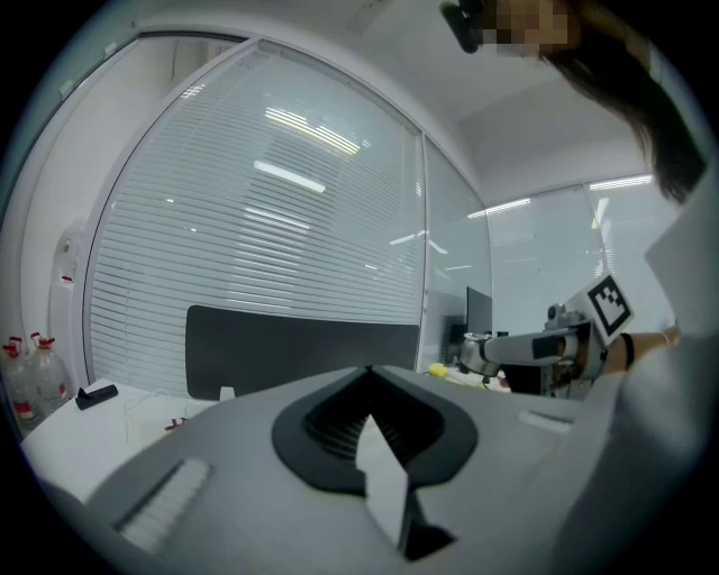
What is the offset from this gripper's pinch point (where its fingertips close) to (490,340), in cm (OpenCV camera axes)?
(11.9, 0.1, 2.8)

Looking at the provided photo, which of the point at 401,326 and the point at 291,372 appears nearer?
the point at 291,372

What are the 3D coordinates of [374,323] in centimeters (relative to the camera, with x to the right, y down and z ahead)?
(4.6, 13.2, 56.2)

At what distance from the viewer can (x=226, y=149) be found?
33.2cm

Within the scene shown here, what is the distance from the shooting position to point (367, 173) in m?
0.629

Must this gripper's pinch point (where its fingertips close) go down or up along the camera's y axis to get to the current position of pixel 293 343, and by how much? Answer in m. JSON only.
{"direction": "down", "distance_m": 0.097}

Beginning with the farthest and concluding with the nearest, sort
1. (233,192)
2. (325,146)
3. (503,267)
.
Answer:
1. (503,267)
2. (325,146)
3. (233,192)

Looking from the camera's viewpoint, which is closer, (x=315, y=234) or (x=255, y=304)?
(x=255, y=304)

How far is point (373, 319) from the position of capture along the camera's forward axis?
2.002 feet

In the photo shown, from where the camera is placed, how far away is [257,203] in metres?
0.398

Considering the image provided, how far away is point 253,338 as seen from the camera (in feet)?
1.164

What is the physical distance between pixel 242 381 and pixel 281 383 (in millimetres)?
100

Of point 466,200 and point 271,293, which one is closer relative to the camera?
point 271,293

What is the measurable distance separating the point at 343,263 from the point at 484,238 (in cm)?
158.3

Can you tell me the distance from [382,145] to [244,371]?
1.050 m

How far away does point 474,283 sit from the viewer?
118.5 centimetres

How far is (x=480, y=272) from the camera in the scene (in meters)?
1.267

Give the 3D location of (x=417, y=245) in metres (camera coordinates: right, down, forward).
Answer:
(0.270, -0.192, 0.776)

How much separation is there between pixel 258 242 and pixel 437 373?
0.844m

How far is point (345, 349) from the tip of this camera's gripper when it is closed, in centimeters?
41.4

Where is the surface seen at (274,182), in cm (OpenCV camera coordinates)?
(-25.6, -30.5, 42.4)

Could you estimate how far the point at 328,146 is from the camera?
52.9cm

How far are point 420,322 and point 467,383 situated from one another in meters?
0.336

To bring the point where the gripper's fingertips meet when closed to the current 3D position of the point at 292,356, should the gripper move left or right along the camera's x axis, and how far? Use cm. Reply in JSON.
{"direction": "left", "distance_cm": 18.7}

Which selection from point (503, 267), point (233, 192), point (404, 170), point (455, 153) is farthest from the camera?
point (503, 267)

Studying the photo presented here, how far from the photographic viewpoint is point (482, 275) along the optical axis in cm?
130.3

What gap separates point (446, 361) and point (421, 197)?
3.142ft
